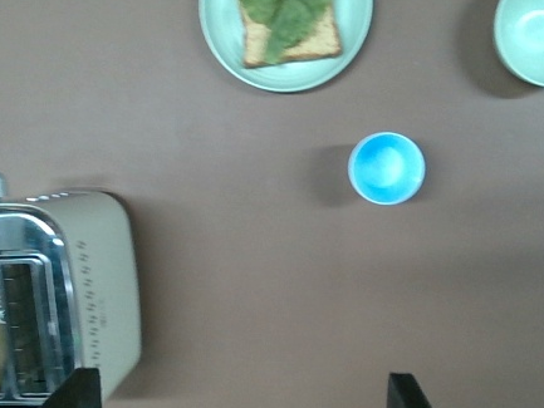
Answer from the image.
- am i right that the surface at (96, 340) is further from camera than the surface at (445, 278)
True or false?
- False.
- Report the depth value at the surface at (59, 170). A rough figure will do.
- 64 cm.
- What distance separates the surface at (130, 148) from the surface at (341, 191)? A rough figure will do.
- 28 cm.
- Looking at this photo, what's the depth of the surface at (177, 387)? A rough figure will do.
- 66 cm.
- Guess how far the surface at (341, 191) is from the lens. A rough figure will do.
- 61 cm.
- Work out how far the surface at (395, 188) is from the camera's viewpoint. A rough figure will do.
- 58 cm.
